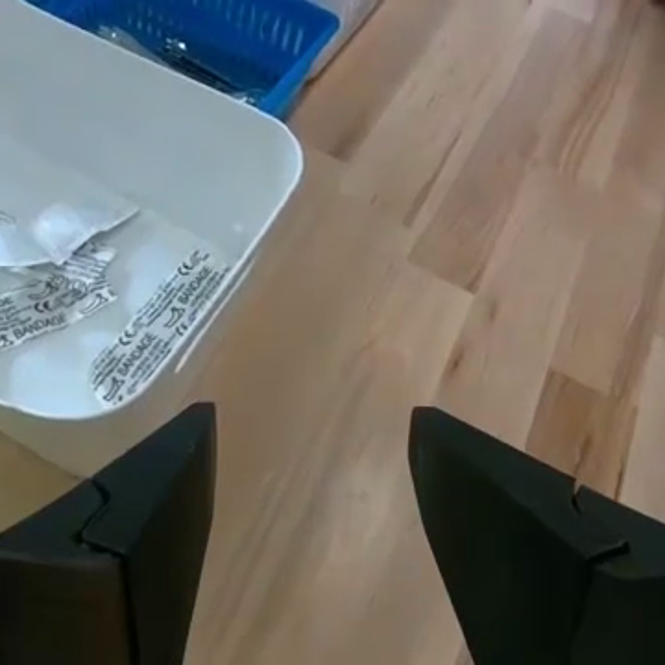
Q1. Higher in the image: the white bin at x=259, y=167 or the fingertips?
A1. The white bin at x=259, y=167.

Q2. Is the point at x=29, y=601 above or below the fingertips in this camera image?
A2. Below.

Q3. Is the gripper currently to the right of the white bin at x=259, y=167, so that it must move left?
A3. Yes.

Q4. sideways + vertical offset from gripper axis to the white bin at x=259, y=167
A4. 1.2 cm to the left, 3.8 cm up.

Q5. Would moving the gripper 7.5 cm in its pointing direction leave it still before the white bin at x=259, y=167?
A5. Yes.

